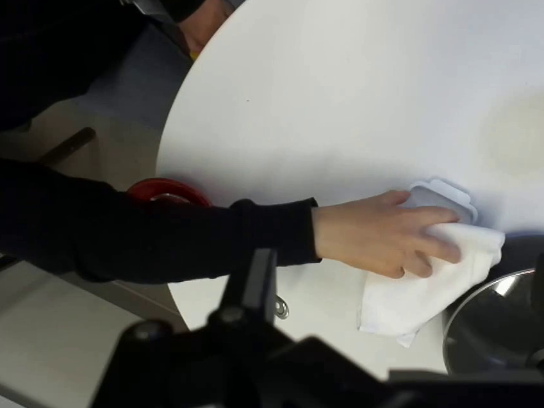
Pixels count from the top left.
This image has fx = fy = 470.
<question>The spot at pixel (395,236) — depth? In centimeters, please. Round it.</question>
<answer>50</answer>
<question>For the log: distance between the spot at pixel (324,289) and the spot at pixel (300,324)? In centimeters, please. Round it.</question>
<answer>9</answer>
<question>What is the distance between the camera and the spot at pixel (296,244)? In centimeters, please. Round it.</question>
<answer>51</answer>
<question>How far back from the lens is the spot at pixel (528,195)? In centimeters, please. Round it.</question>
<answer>59</answer>
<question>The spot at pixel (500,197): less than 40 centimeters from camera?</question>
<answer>no</answer>
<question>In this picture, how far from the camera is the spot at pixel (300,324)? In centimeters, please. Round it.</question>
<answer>80</answer>
